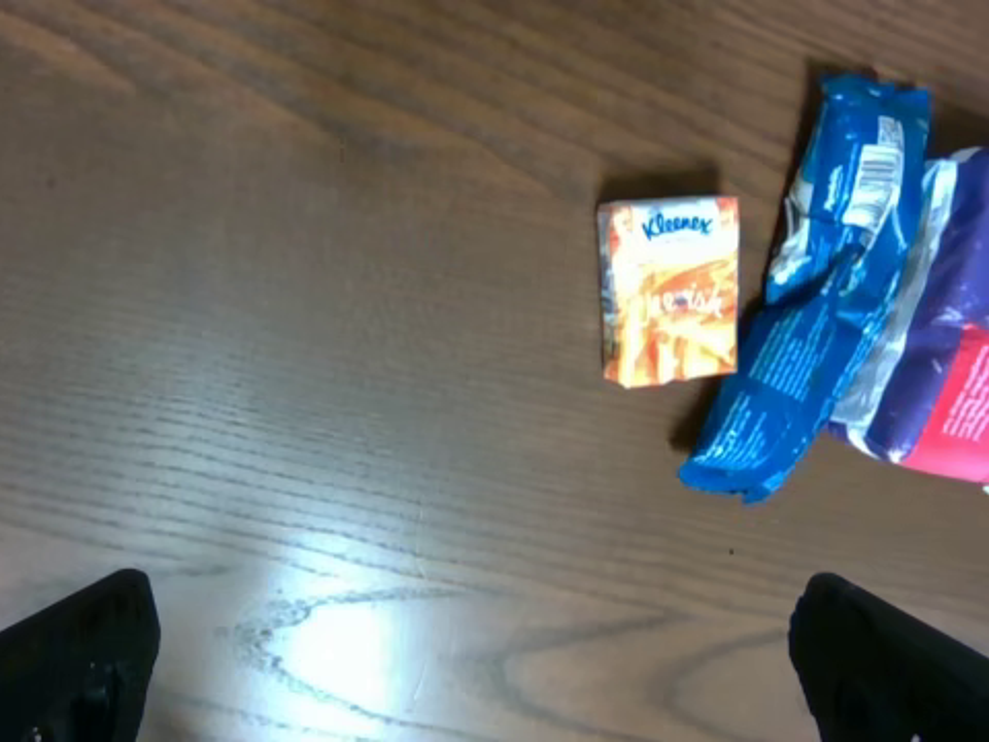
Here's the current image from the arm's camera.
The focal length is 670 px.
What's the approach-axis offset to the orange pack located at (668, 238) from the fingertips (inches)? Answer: Around 7.3 inches
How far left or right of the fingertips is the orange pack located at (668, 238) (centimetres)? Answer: 7.7 centimetres to the right
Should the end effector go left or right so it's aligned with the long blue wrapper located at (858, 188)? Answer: Right
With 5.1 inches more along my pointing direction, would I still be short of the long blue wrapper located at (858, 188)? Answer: Yes
